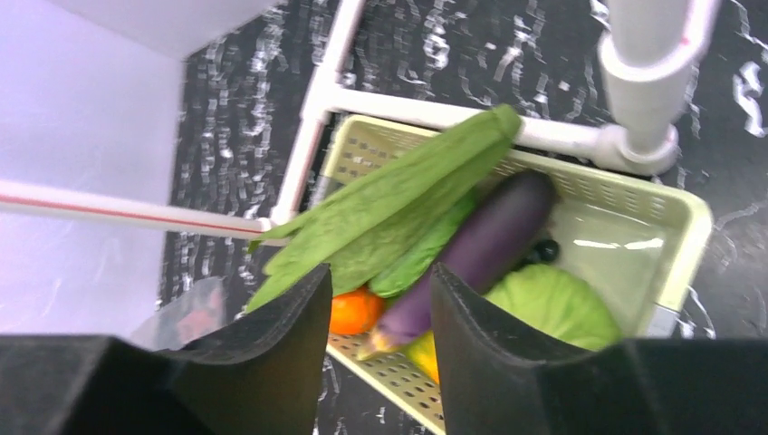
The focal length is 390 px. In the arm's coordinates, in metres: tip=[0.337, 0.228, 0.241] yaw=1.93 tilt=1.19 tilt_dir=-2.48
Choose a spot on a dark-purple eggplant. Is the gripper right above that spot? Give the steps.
Dark-purple eggplant: pixel (492, 242)
Going straight down, the gripper lands at: (515, 285)
Offset right in the picture ≈ -0.010 m
Offset up in the picture ≈ 0.029 m
Picture right, in the arm's axes = (cos(yaw), sin(yaw)) = (cos(1.93), sin(1.93)) = (-0.352, 0.936)
Picture up, in the arm's axes = (-sin(yaw), cos(yaw)) = (-0.936, -0.352)
Move = offset right · picture right + offset up · picture up = -0.010 · (-0.352, 0.936) + 0.029 · (-0.936, -0.352) = (-0.024, -0.020) m
New position = tip + move = (0.337, 0.228) + (-0.024, -0.020) = (0.313, 0.208) m
Length of the move = √((-0.024)² + (-0.020)²) = 0.031 m
Lined up (within 0.02 m)? 0.031 ≥ 0.02, so no
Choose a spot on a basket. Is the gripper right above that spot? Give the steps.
Basket: pixel (630, 230)
Going straight down, the gripper lands at: (515, 285)
Offset right in the picture ≈ 0.069 m
Offset up in the picture ≈ 0.040 m
Picture right, in the arm's axes = (cos(yaw), sin(yaw)) = (cos(1.93), sin(1.93)) = (-0.352, 0.936)
Picture up, in the arm's axes = (-sin(yaw), cos(yaw)) = (-0.936, -0.352)
Move = offset right · picture right + offset up · picture up = 0.069 · (-0.352, 0.936) + 0.040 · (-0.936, -0.352) = (-0.062, 0.051) m
New position = tip + move = (0.337, 0.228) + (-0.062, 0.051) = (0.275, 0.279) m
Length of the move = √((-0.062)² + 0.051²) = 0.080 m
Lined up (within 0.02 m)? 0.080 ≥ 0.02, so no
